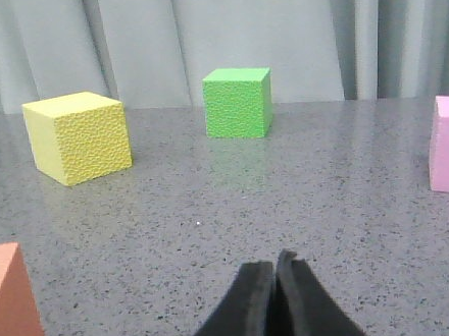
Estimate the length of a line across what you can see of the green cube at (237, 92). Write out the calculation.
Real size ≈ 7.3 cm
Endpoints: (237, 68), (237, 136)
Size in the image = 136 - 68 = 68 px
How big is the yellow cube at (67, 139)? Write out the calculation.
Real size ≈ 8.2 cm
Endpoints: (32, 147), (126, 128)
Size in the image = sqrt((126 - 32)^2 + (147 - 128)^2) = 96 px
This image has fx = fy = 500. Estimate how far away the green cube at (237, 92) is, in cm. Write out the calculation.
Depth = focal length * real size / size in the image = 500 * 7.3 / 68 = 53.7 cm
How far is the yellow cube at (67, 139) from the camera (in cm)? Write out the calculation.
Depth = focal length * real size / size in the image = 500 * 8.2 / 96 = 42.7 cm
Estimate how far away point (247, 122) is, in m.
0.505
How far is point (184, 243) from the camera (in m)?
0.319
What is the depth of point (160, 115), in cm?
59.9
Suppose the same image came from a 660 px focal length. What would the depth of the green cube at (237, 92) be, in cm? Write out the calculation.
Depth = focal length * real size / size in the image = 660 * 7.3 / 68 = 70.9 cm
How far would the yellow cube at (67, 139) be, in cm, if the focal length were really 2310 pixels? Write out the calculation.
Depth = focal length * real size / size in the image = 2310 * 8.2 / 96 = 197.3 cm
